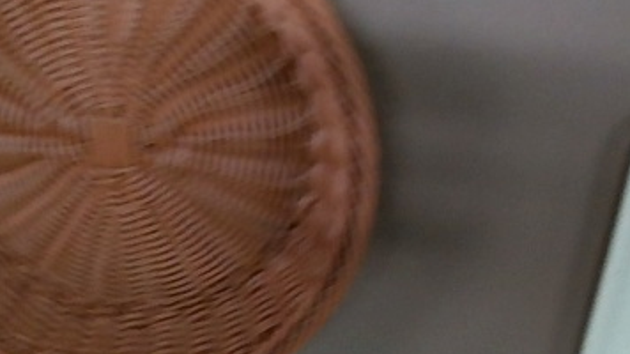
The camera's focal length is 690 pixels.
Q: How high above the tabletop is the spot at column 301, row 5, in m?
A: 0.056 metres.
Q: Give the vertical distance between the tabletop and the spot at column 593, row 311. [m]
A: 0.000 metres.
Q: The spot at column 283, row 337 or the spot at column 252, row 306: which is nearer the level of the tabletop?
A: The spot at column 252, row 306.
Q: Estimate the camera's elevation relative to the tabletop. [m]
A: 0.369 metres.
